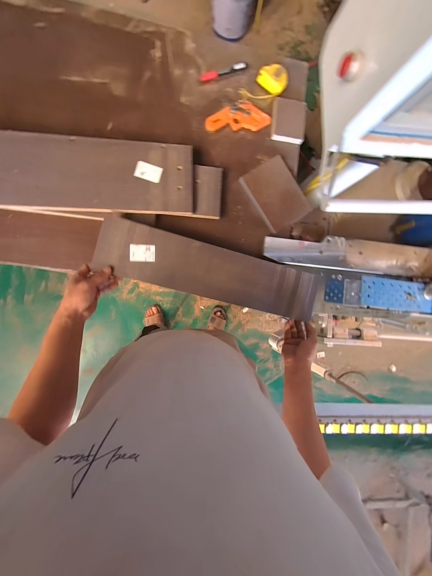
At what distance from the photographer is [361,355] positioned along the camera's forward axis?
1582 mm

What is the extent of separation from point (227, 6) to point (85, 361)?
2.440 metres

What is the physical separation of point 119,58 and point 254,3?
154.9cm

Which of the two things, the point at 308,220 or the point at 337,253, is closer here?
the point at 337,253

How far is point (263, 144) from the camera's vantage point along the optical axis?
631 mm

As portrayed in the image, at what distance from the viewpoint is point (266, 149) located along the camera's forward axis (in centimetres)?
63.2

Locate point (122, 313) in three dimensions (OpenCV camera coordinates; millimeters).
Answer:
(-607, 167, 1366)

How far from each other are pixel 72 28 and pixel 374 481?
2902 millimetres

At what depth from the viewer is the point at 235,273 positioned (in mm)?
556

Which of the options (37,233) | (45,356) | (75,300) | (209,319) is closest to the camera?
(45,356)

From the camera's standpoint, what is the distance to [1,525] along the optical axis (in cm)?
15.4

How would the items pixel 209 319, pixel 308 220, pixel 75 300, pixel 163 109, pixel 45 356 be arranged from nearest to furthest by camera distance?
pixel 45 356, pixel 75 300, pixel 163 109, pixel 308 220, pixel 209 319

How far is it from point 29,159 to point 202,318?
1.135 m

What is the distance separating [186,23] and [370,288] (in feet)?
7.010

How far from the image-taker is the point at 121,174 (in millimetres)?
531

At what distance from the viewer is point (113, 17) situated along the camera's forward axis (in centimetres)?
58.5

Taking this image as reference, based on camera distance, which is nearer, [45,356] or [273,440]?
[273,440]

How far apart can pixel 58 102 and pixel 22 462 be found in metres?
0.804

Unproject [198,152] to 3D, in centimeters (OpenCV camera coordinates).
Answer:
(-5.0, -38.9, 60.3)

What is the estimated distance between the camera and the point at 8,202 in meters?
0.497

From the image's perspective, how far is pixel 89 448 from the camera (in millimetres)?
202

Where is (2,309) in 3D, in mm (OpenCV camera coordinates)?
(-1257, 127, 1237)

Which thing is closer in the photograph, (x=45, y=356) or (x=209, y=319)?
(x=45, y=356)
